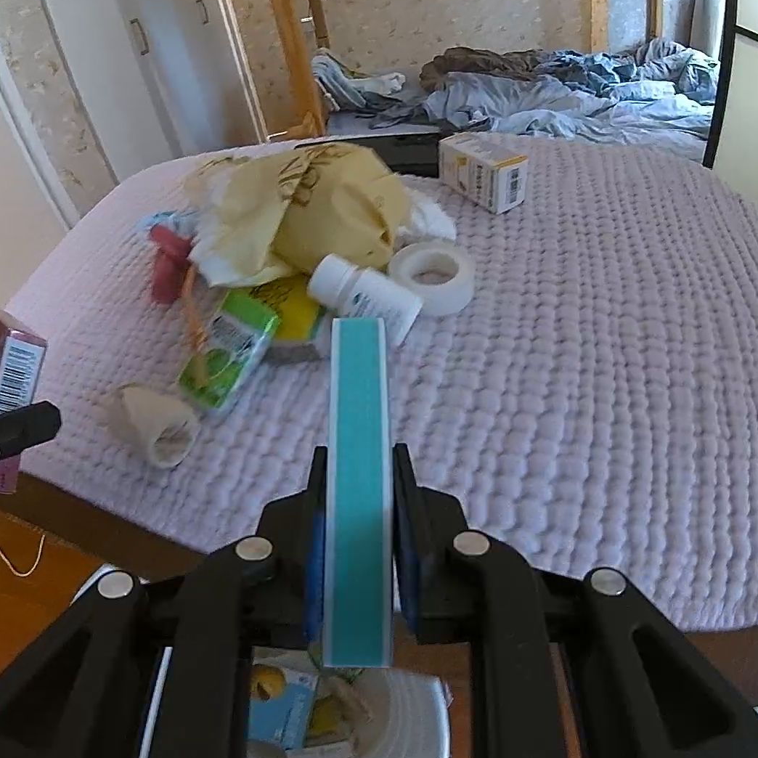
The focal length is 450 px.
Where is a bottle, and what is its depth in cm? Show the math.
Position in the image: (344, 288)
Endpoints: (315, 269), (411, 324)
Size in pixels = sqrt((411 - 315)^2 + (324 - 269)^2) = 111 px
Real size ≈ 5.5 cm
Distance = focal length * real size / size in pixels = 450 * 5.5 / 111 = 22.3 cm
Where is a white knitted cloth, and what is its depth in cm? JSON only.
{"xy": [630, 396], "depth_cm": 18.8}
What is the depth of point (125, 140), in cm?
95.3
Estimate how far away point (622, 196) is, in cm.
29.4
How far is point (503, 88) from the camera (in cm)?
136.9
